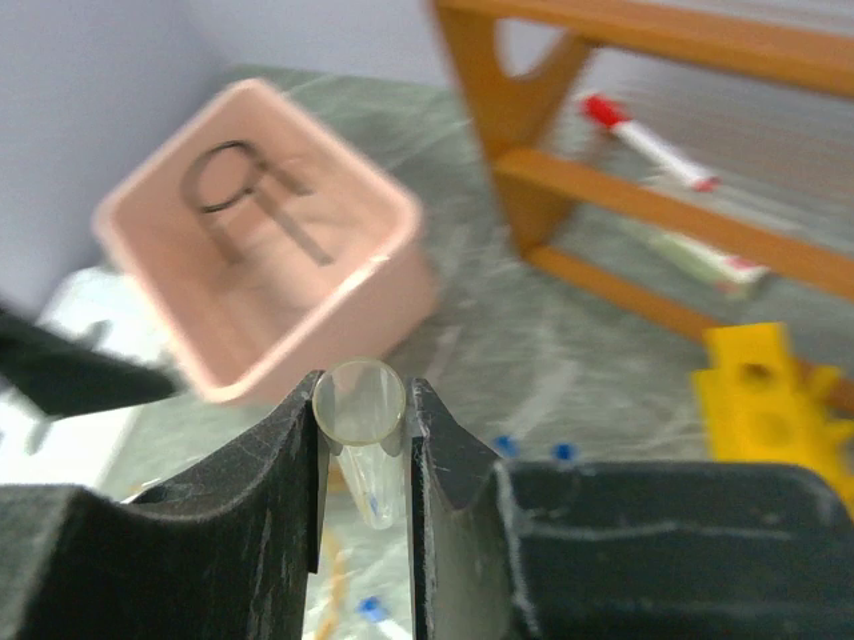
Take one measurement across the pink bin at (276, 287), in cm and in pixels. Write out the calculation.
Actual span ≈ 21.8 cm
Edge pixels: (164, 347), (372, 162)
Apparent span = √((372 − 164)² + (347 − 162)²) = 278 px
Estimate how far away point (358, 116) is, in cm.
70.1
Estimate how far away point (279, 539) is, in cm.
8.3
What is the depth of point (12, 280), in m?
0.71
